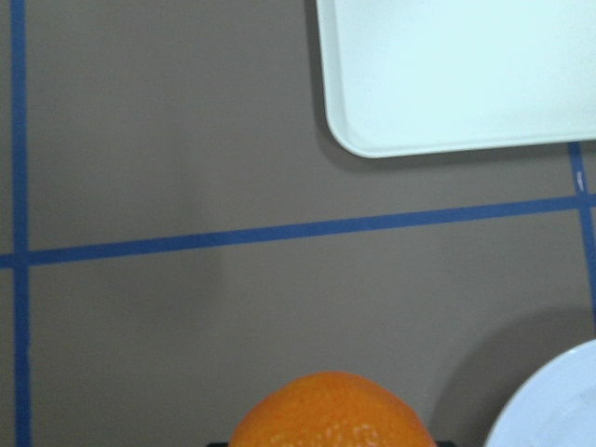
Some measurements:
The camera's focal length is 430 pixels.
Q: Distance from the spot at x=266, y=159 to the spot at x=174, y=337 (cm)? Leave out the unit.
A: 13.8
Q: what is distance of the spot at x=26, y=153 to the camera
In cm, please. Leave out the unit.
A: 30.2
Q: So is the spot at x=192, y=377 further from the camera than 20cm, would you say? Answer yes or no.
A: yes
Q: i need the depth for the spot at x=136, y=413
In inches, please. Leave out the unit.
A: 11.2
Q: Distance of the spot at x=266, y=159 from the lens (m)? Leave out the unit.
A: 0.311
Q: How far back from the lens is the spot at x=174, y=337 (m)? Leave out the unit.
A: 0.293
